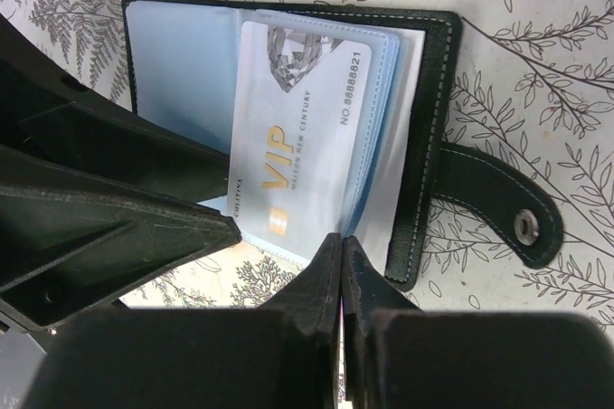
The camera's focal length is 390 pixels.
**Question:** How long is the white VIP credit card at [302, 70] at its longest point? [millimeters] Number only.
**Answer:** 85

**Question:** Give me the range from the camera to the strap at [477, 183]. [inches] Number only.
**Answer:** 5.3

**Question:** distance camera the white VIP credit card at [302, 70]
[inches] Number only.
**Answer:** 5.5

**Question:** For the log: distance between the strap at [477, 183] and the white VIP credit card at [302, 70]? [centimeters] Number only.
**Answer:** 7.3

